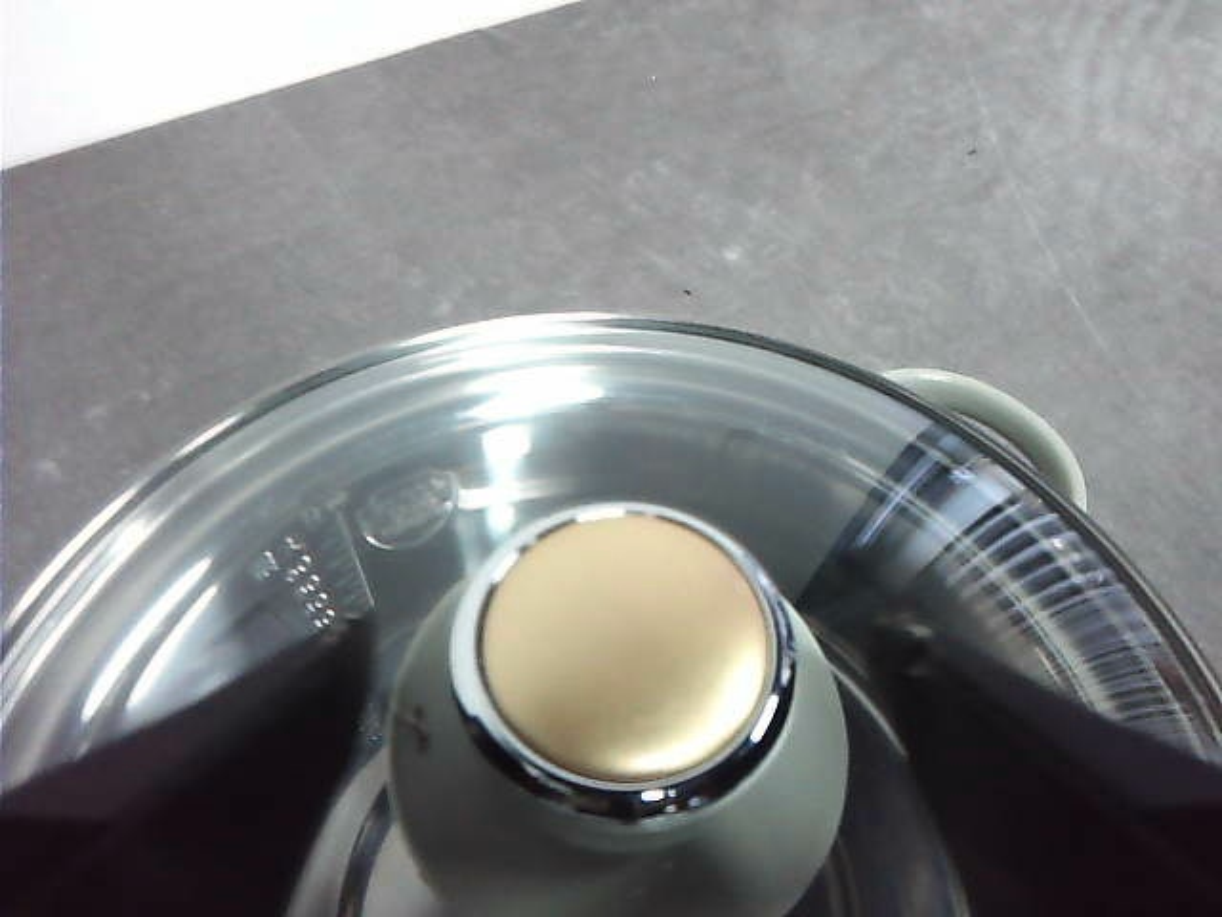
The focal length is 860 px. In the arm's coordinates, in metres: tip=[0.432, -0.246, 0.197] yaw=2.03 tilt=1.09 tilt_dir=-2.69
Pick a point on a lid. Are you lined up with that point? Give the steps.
Lid: at (337, 505)
Spot straight below the gripper: (624, 635)
Offset right in the image: about -0.067 m
Offset up in the image: about 0.062 m
Image right, in the arm's axes = (cos(yaw), sin(yaw)) = (cos(2.03), sin(2.03)) = (-0.443, 0.896)
Image up, in the arm's axes = (-sin(yaw), cos(yaw)) = (-0.896, -0.443)
Move = offset right * image right + offset up * image up = -0.067 * (-0.443, 0.896) + 0.062 * (-0.896, -0.443) = (-0.026, -0.087) m
New position = tip + move = (0.432, -0.246) + (-0.026, -0.087) = (0.406, -0.333) m
Length of the move = sqrt((-0.026)^2 + (-0.087)^2) = 0.091 m
Lined up (within 0.02 m)? 0.091 >= 0.02, so no
